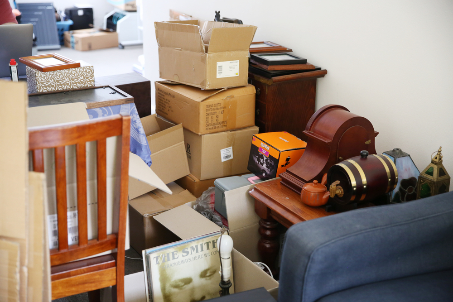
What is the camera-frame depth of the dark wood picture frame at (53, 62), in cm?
184.1
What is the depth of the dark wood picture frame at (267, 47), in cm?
221.1
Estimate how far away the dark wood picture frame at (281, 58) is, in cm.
207.0
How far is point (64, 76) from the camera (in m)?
1.85
